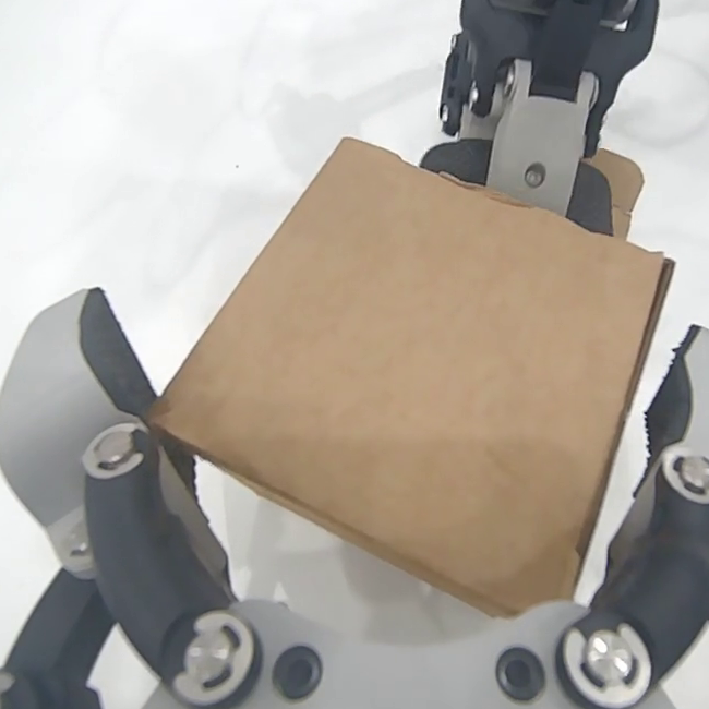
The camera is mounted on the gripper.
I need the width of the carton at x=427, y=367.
Approx. 8.2 centimetres.
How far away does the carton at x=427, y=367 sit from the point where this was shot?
Approx. 10.2 centimetres.
